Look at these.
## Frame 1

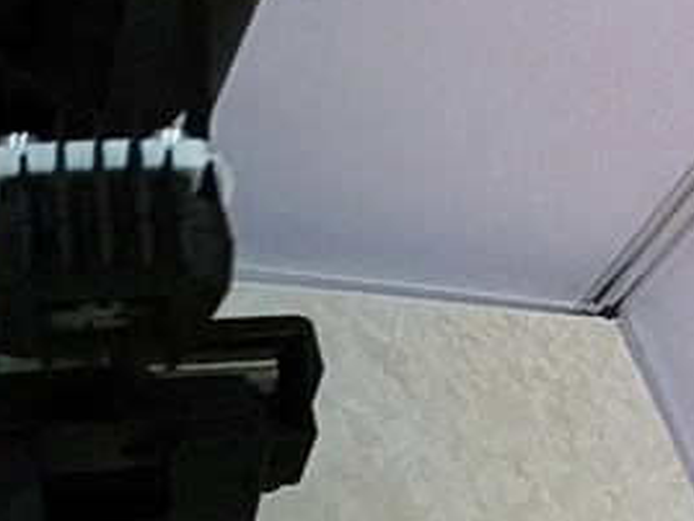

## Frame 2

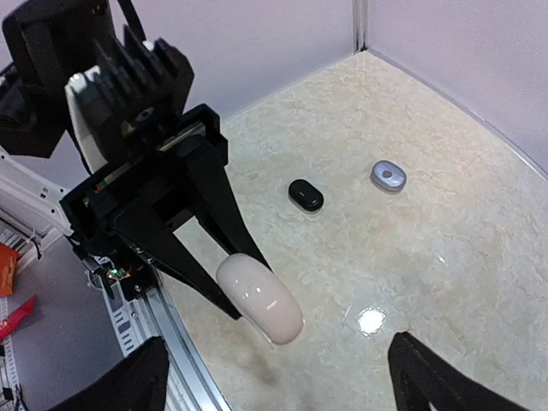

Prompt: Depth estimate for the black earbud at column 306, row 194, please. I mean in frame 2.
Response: 47.7 cm

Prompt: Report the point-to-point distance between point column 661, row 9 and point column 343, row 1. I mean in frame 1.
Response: 26.4 cm

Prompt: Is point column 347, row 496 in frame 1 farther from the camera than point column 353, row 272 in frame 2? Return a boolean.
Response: true

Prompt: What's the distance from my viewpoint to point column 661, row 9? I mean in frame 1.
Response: 66.0 cm

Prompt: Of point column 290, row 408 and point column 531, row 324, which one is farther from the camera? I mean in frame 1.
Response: point column 531, row 324

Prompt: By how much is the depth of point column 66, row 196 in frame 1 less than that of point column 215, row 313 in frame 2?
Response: 31.2 cm

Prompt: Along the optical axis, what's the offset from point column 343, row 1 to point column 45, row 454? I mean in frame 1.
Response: -41.4 cm

